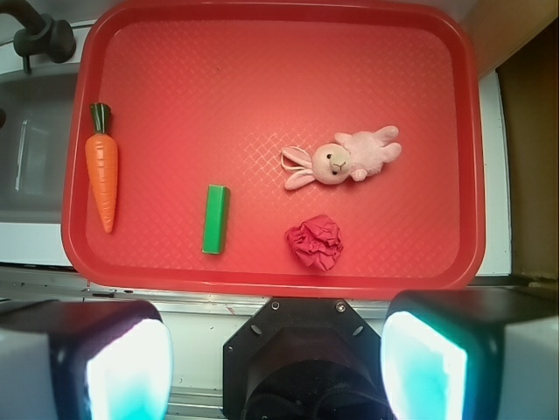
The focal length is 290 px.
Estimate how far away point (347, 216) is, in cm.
28.8
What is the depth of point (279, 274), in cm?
28.6
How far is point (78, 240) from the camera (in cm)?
29.0
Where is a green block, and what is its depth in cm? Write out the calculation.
Position in the image: (216, 220)
Edge pixels: (212, 253), (219, 185)
Apparent span = sqrt((219 - 212)**2 + (253 - 185)**2) = 68 px
Actual span ~ 6.3 cm
Distance = focal length * actual span / apparent span = 290 * 6.3 / 68 = 26.9 cm
